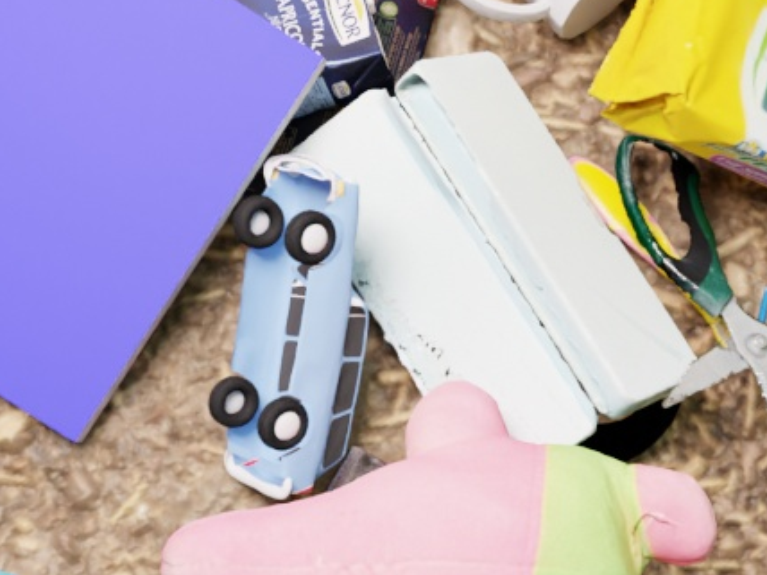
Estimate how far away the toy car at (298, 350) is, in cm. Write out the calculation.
Edges: (316, 166), (270, 499)
True span ~ 15.3 cm
Span in pixels = sqrt((316 - 270)**2 + (499 - 166)**2) = 336 px
Focal length ~ 1640 px
Depth = focal length * true span / span in pixels = 1640 * 15.3 / 336 = 74.7 cm
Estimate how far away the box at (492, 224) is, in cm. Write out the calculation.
Edges: (367, 91), (597, 436)
True span ~ 19.9 cm
Span in pixels = sqrt((597 - 367)**2 + (436 - 91)**2) = 415 px
Depth = focal length * true span / span in pixels = 1640 * 19.9 / 415 = 78.6 cm
